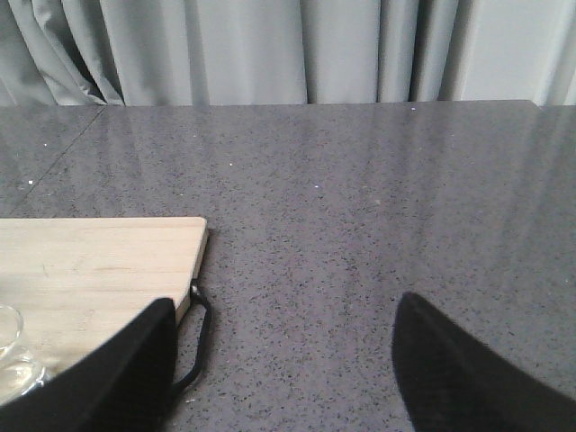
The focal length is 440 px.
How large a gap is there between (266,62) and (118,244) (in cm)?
38.4

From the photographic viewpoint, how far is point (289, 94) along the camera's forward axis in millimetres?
695

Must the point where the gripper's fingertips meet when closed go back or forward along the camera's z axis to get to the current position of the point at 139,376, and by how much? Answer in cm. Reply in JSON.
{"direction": "back", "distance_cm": 3.0}

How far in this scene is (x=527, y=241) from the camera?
417 millimetres

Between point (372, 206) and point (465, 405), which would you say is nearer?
point (465, 405)

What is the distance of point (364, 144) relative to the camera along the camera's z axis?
1.923ft

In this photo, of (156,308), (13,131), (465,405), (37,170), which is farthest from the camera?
(13,131)

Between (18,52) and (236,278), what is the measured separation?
0.547 meters

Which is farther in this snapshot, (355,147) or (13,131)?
(13,131)

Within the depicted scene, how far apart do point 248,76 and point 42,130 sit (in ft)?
1.007

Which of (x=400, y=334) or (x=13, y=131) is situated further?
(x=13, y=131)

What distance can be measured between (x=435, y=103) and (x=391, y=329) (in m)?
0.463

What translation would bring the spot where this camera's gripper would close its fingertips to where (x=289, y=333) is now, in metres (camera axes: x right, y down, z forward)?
(-0.002, 0.064, 0.217)

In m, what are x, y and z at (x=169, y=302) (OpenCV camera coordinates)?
(-0.030, 0.024, 0.110)

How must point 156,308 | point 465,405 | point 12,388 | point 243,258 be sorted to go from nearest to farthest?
point 465,405 < point 156,308 < point 12,388 < point 243,258

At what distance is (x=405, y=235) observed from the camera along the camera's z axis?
428mm

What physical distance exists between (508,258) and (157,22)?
56.5 centimetres

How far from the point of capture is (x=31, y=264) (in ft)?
1.245

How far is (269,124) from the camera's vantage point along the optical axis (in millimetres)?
642

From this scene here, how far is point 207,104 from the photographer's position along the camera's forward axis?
731 millimetres

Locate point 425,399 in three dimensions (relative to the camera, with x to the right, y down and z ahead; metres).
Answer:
(0.029, 0.042, 0.096)

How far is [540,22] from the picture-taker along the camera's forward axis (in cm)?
62.9

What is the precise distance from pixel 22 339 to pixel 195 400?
0.133 m

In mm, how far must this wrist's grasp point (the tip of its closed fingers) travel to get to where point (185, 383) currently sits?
206

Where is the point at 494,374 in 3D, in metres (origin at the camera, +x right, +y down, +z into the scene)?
(0.036, 0.029, 0.078)

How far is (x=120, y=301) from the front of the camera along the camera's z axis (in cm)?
34.1

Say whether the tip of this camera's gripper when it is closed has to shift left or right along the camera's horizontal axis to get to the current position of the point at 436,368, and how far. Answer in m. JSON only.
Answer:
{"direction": "right", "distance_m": 0.029}
